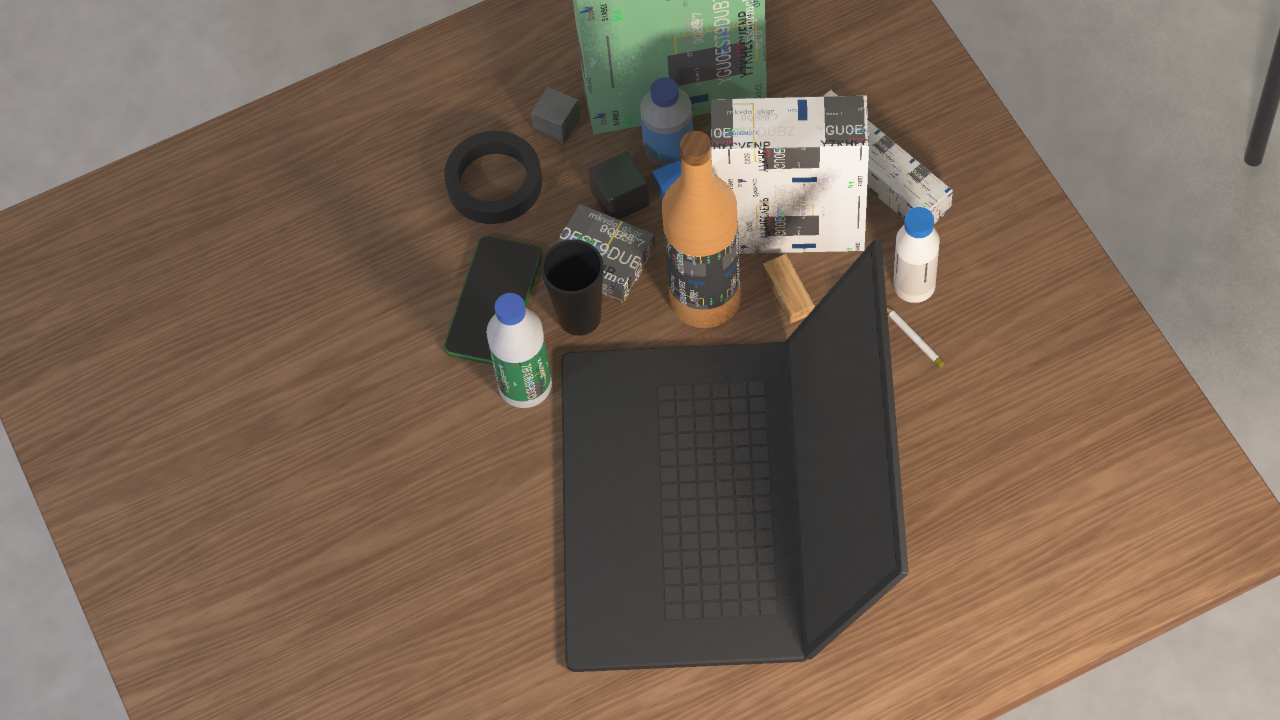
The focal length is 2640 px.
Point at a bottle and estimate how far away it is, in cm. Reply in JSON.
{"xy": [518, 353], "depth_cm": 266.3}
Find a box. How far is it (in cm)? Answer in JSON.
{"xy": [614, 248], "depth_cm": 281.9}
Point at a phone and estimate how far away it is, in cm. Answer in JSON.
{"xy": [482, 289], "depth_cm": 282.8}
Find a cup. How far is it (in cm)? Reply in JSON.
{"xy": [574, 284], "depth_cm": 279.8}
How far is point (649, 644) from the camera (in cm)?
262.1
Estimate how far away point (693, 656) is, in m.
2.612
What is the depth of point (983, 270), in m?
2.816
